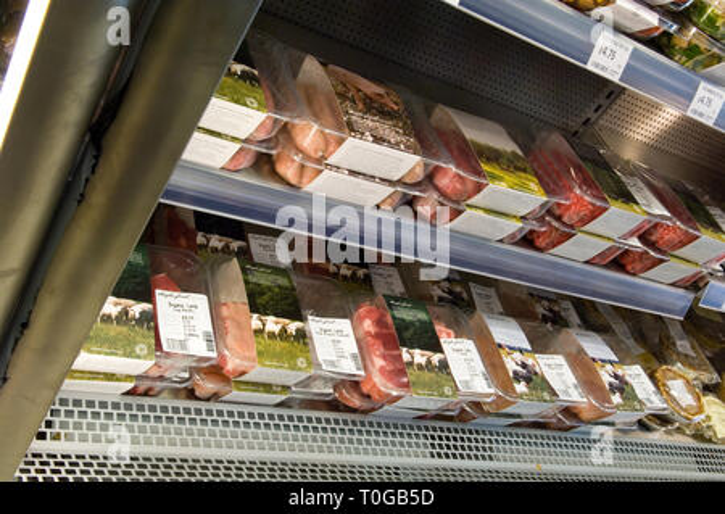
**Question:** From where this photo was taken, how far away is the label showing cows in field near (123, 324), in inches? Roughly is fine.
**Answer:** 65 in.

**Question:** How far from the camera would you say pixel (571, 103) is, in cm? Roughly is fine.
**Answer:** 223 cm.

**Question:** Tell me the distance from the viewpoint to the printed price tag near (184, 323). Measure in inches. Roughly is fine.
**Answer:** 67 in.

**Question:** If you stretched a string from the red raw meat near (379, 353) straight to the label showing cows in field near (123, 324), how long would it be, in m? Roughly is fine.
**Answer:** 0.42 m.

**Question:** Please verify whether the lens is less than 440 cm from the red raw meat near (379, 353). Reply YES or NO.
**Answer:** YES.

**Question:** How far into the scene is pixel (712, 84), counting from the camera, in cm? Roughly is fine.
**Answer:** 178 cm.

